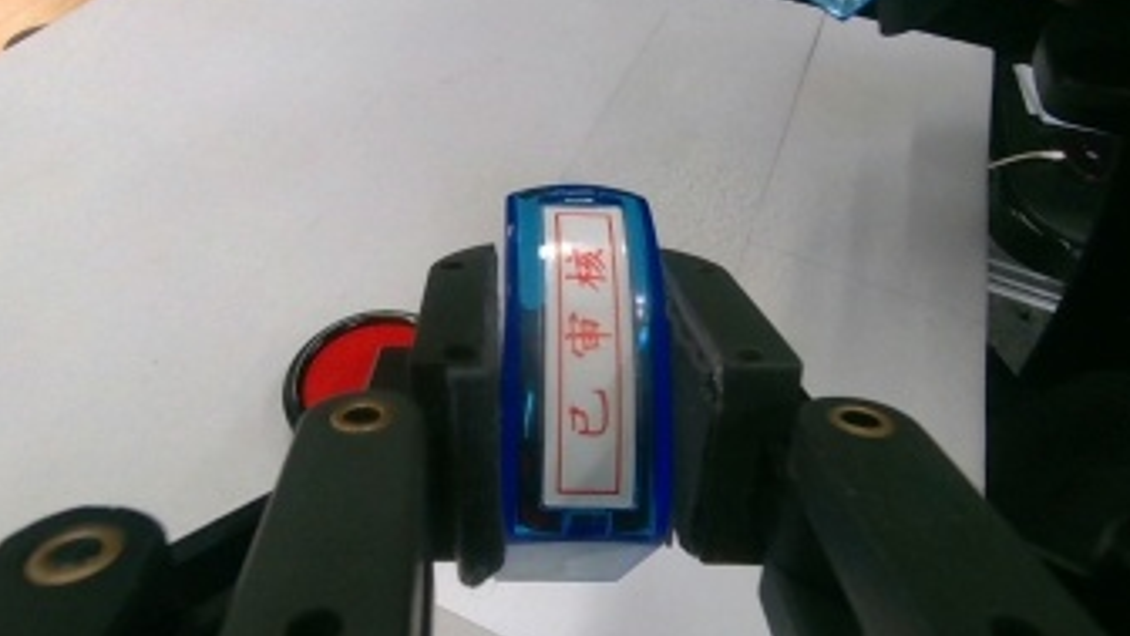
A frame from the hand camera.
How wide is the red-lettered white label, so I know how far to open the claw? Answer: Roughly 1.1cm.
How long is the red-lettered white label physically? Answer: About 4.3cm.
